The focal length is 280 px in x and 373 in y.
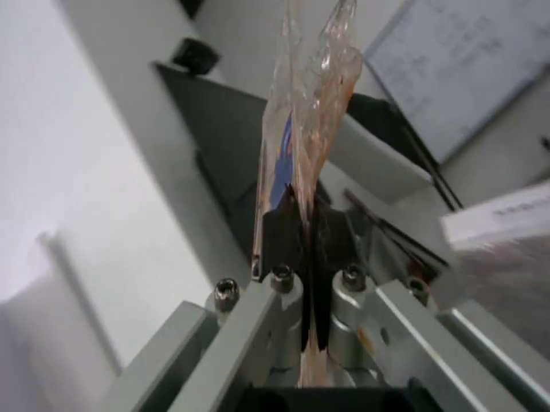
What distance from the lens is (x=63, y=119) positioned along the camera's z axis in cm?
95.5

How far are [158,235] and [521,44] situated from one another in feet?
8.958

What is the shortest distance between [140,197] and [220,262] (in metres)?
0.305

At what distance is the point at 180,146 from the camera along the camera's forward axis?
1.071 metres

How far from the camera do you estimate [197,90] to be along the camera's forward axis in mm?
967

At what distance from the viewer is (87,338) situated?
1.047 m

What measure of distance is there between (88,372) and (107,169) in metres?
0.619

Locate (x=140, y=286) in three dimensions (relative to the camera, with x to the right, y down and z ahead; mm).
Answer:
(-464, 208, 946)

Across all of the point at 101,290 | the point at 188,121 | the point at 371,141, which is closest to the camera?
the point at 188,121

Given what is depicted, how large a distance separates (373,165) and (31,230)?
161.6 cm

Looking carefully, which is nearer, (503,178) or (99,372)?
(99,372)

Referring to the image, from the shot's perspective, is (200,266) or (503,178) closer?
(200,266)

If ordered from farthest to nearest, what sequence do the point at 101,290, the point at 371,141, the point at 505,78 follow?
the point at 505,78 → the point at 371,141 → the point at 101,290

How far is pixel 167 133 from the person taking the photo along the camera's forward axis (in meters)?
1.044

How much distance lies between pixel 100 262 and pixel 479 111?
8.805 feet

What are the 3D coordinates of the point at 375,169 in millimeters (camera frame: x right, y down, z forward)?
(586, -163, 1631)

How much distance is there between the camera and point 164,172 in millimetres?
944

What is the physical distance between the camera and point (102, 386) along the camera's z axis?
1.051 meters

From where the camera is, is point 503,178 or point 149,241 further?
point 503,178

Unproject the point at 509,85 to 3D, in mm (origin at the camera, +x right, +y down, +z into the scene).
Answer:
(1813, -704, 2139)

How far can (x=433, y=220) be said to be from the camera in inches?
100.09

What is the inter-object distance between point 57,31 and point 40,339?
915 millimetres

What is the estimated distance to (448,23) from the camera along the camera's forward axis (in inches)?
87.06
